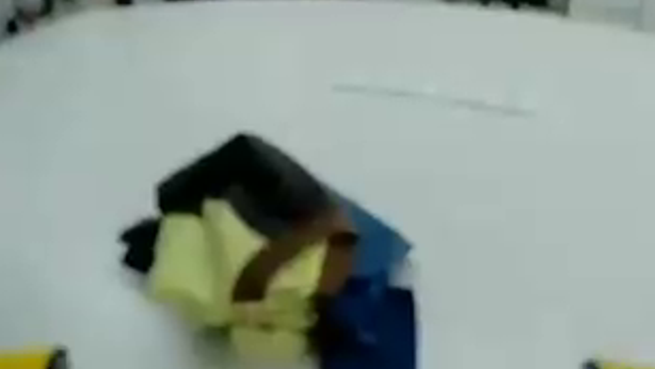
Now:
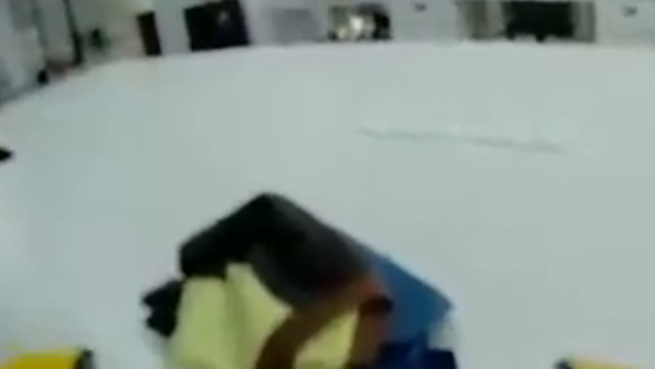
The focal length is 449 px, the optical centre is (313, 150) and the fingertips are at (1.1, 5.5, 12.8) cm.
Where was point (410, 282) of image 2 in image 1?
[374, 223]
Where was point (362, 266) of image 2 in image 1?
[333, 203]
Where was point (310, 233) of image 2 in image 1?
[286, 172]
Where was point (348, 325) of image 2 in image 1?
[318, 255]
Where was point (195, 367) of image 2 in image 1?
[172, 297]
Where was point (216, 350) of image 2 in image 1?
[194, 280]
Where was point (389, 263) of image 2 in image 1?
[355, 205]
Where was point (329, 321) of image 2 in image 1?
[300, 250]
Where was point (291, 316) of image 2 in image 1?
[265, 247]
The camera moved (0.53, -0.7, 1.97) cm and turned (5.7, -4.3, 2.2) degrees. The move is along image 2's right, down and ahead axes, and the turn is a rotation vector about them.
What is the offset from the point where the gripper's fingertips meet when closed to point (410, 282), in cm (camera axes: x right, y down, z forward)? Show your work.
In image 1: (374, 223)
Lens distortion: too large to triangulate
Estimated depth: about 31.5 cm
Right of the camera: about 7.1 cm
Down from the camera: about 9.7 cm
From the fingertips = (right, down, depth) - fingertips = (7.1, 9.7, 31.5) - (1.1, 5.5, 12.8) = (6.0, 4.2, 18.7) cm
Between the fingers? no
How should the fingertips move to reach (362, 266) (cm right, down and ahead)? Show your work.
In image 1: (333, 203)
Lens distortion: too large to triangulate
Estimated depth: about 23.4 cm
Right of the camera: about 2.6 cm
Down from the camera: about 6.2 cm
From the fingertips = (right, down, depth) - fingertips = (2.6, 6.2, 23.4) - (1.1, 5.5, 12.8) = (1.5, 0.7, 10.6) cm
Between the fingers? no
